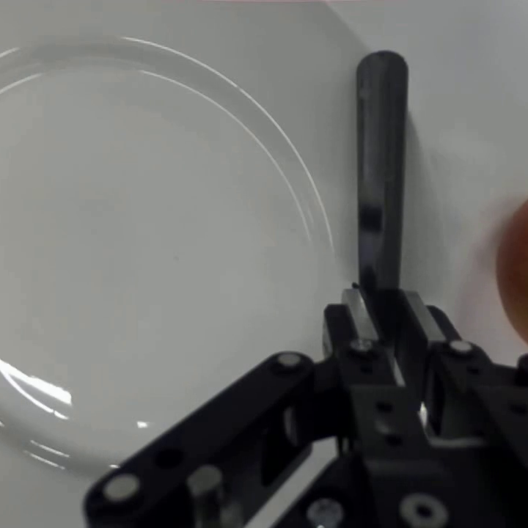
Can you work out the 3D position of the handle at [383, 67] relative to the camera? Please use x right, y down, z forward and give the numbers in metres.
[0.032, -0.064, 0.162]
